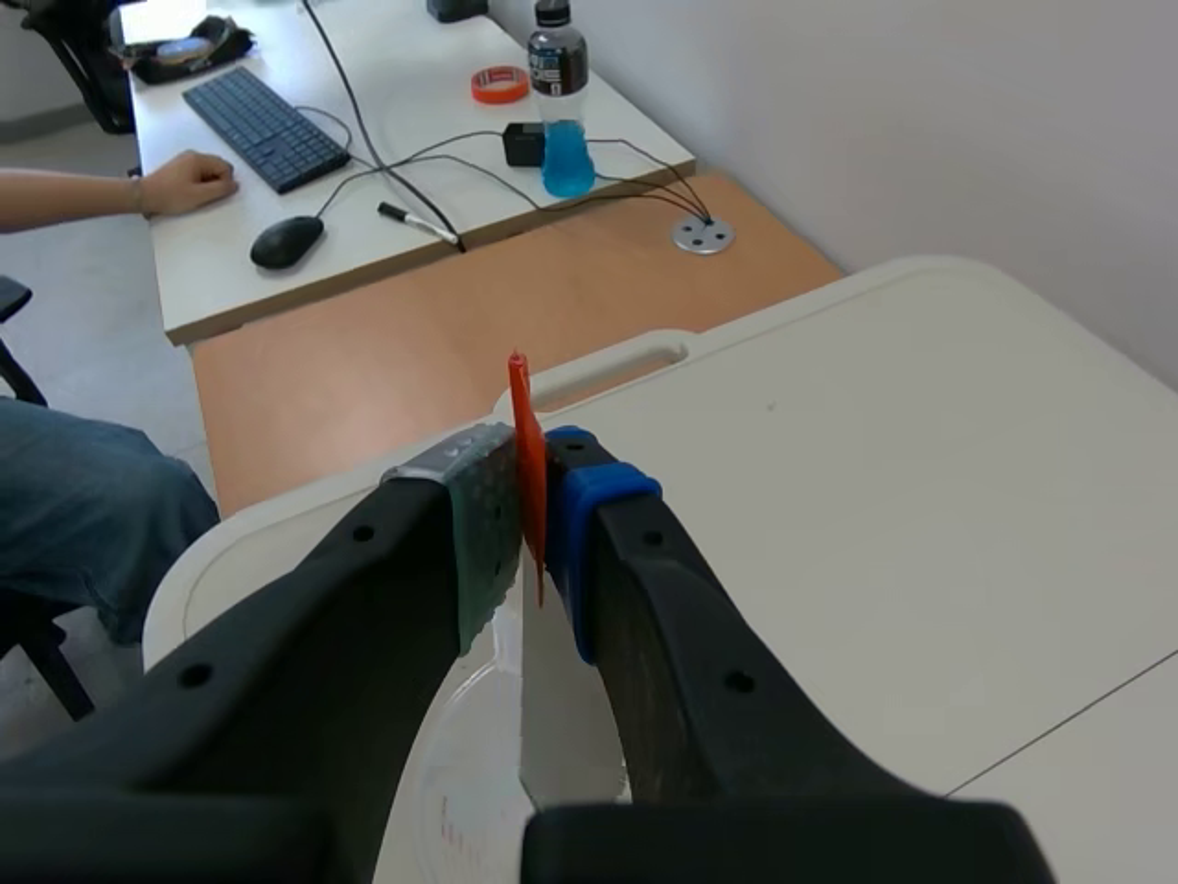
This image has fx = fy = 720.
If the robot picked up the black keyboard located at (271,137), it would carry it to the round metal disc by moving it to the right in the frame.
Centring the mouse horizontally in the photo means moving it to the right.
